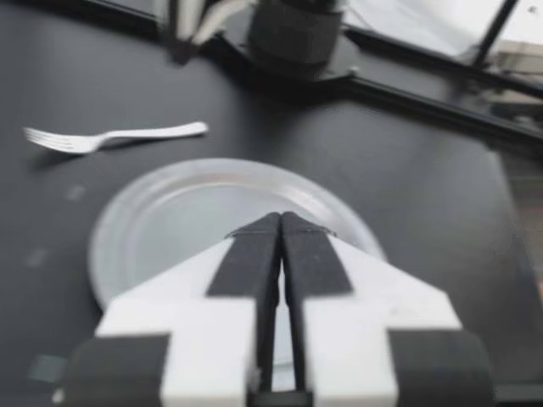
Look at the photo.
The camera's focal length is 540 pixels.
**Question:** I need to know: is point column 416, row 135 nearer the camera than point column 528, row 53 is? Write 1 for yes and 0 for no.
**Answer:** 1

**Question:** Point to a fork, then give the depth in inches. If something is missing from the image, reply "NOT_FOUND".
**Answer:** column 111, row 136, 21.5 inches

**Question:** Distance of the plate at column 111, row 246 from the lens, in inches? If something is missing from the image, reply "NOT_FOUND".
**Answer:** I'd say 17.2 inches.

